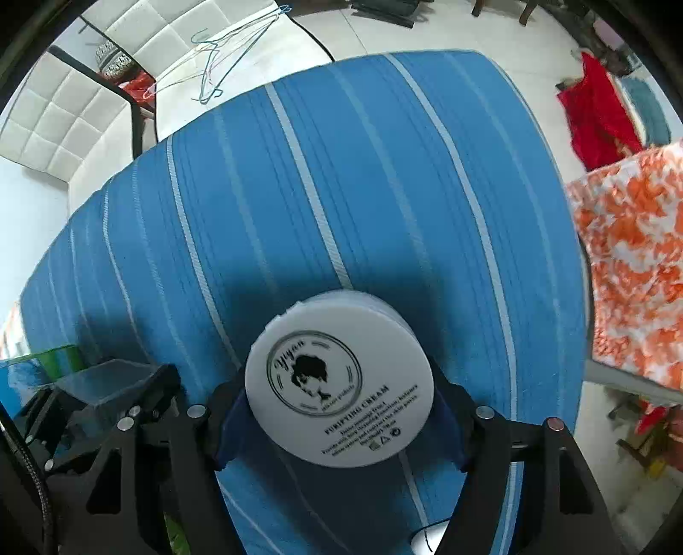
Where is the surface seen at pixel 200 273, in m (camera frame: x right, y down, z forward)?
(-0.070, -0.008, 0.121)

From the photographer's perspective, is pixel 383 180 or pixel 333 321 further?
pixel 383 180

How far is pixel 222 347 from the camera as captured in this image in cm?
12.4

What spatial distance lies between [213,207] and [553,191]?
0.582 feet

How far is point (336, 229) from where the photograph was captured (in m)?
0.112

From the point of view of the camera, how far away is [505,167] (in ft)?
0.324

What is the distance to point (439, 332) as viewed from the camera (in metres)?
0.111

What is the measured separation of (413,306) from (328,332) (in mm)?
47

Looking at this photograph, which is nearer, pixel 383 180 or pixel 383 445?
pixel 383 445

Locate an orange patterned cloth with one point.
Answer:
(631, 255)

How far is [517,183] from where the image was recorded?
0.325ft

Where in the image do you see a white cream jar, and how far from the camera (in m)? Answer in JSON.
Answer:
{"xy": [339, 384], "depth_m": 0.083}

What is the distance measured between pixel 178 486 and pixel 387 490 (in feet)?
0.430

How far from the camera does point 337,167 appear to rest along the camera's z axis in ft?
0.356

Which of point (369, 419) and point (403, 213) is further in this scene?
point (403, 213)

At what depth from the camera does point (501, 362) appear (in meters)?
0.109

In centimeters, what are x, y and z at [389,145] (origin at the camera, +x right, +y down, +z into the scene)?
(2.4, -6.6, 10.5)

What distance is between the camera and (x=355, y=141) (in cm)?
10.6

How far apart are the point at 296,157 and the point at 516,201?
10.7 cm
